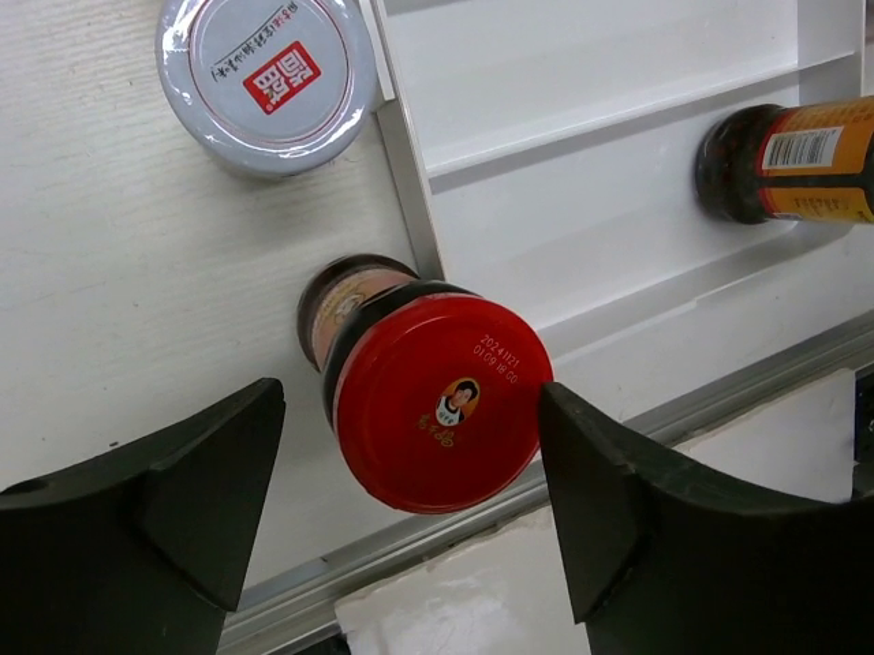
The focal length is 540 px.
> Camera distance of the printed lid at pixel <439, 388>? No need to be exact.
I'd say 15cm.
